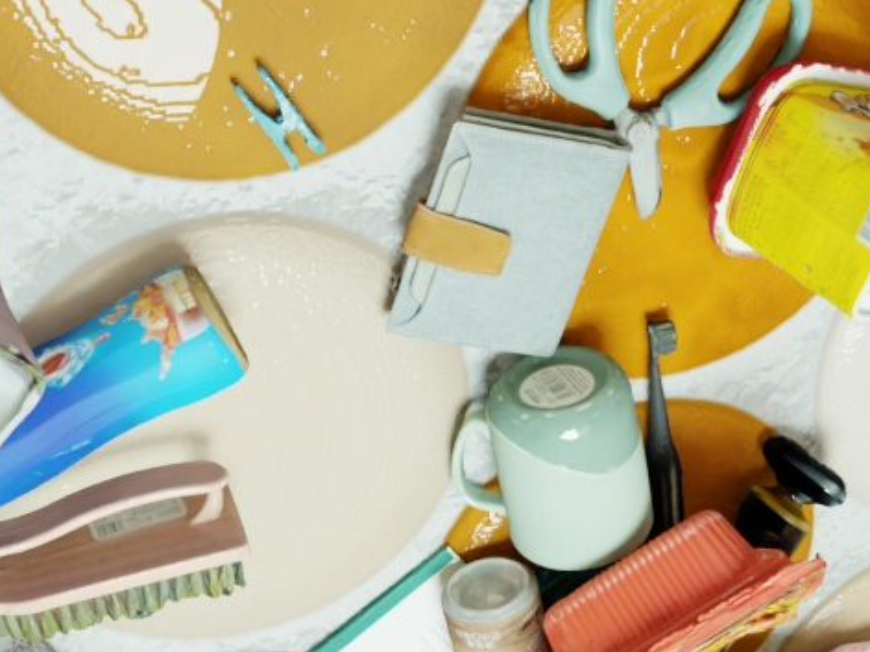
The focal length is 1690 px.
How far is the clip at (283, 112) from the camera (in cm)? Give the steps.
Edge pixels: (255, 65), (323, 154)
Actual span ≈ 5.4 cm
Span in the image = √((323 − 255)² + (154 − 65)²) = 112 px
Distance from the camera = focal length × actual span ÷ span in the image = 1690 × 5.4 ÷ 112 = 81.5 cm
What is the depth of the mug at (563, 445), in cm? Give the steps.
Edge pixels: (563, 346), (562, 571)
Actual span ≈ 12.7 cm
Span in the image = √((563 − 562)² + (571 − 346)²) = 225 px
Distance from the camera = focal length × actual span ÷ span in the image = 1690 × 12.7 ÷ 225 = 95.4 cm
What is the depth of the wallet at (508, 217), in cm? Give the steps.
Edge pixels: (549, 122), (461, 346)
Actual span ≈ 12.5 cm
Span in the image = √((549 − 461)² + (346 − 122)²) = 241 px
Distance from the camera = focal length × actual span ÷ span in the image = 1690 × 12.5 ÷ 241 = 87.7 cm
